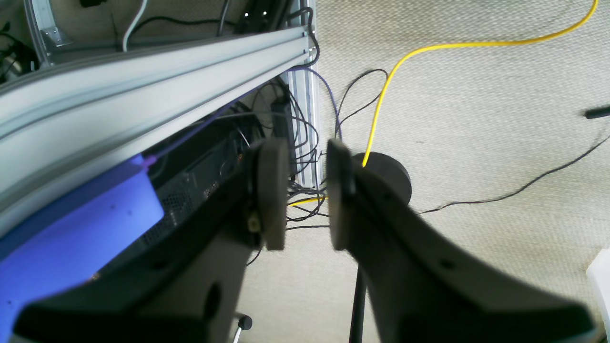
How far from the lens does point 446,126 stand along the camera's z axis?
24.17 inches

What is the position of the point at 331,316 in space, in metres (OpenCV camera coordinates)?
(0.109, 0.615, 1.112)

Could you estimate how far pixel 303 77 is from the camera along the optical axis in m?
0.609

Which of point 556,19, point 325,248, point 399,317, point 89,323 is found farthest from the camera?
point 325,248

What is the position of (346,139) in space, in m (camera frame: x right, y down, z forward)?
(0.110, -0.086, 0.703)

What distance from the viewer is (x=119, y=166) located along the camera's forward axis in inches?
6.71

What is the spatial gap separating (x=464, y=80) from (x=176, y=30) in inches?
28.09

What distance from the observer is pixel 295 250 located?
97.3 cm

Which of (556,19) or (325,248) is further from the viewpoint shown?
(325,248)

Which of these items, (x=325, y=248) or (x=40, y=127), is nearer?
(x=40, y=127)

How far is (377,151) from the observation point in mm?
692

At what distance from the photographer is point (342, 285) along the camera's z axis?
3.302 feet

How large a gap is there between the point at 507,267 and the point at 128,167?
955 mm

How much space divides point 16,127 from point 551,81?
0.763m

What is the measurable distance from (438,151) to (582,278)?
0.554 meters

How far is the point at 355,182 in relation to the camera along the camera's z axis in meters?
0.090

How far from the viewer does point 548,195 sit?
2.048 feet
